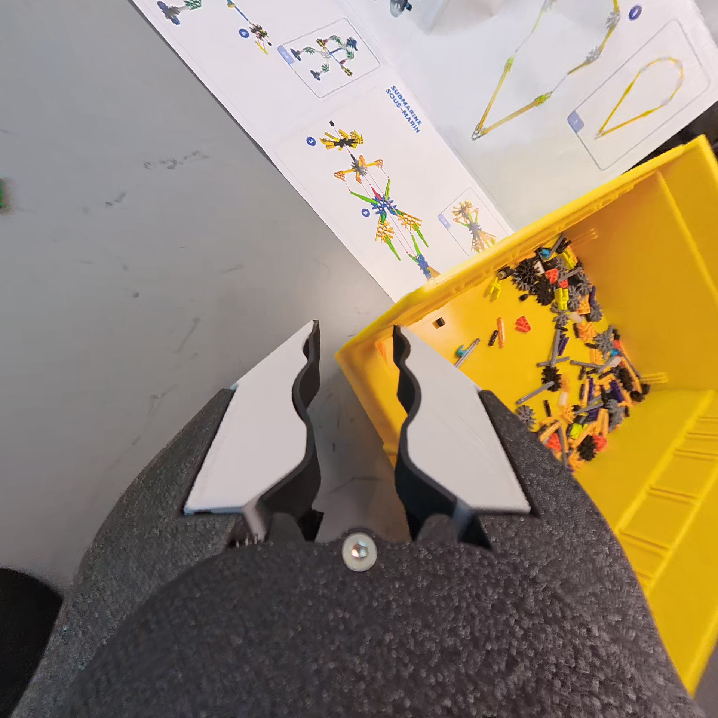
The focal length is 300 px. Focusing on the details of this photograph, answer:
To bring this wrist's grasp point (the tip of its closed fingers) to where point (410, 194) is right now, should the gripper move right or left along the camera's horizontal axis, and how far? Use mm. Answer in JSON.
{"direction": "right", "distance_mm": 42}

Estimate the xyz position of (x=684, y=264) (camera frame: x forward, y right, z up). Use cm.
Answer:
(23.9, 25.9, 7.5)

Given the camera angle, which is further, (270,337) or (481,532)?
(270,337)

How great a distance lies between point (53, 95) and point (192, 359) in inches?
6.39

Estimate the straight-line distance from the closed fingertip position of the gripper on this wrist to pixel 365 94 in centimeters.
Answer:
21.6

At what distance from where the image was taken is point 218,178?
19.2cm

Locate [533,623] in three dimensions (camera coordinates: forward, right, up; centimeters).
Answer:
(4.4, 2.5, -3.9)

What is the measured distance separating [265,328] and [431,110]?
0.239 metres

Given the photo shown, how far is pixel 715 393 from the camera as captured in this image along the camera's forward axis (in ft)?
0.860

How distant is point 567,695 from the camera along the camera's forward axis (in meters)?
0.038

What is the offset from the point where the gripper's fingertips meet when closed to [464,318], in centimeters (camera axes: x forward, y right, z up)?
(8.8, 8.5, 1.8)

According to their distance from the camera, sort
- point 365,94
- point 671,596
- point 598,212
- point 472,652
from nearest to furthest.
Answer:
1. point 472,652
2. point 671,596
3. point 365,94
4. point 598,212

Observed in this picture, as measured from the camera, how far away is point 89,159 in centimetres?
16.8

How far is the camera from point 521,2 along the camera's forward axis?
0.209 metres

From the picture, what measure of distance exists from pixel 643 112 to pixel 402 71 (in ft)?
0.603

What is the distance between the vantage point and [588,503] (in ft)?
0.210

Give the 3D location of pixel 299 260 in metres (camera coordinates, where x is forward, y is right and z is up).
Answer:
(0.205, -0.040, 0.067)

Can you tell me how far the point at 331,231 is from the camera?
21.6 cm

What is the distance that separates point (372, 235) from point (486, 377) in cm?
14.3

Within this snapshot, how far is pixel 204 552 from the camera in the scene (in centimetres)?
5.5

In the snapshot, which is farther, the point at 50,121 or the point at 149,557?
the point at 50,121

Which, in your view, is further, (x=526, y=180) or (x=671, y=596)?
(x=526, y=180)

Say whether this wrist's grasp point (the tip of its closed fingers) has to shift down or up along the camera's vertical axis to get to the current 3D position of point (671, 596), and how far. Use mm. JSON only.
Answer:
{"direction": "down", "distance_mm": 139}

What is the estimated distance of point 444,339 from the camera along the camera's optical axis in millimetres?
231

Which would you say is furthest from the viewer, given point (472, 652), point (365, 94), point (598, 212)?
point (598, 212)

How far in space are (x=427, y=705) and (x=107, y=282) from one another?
0.687 ft
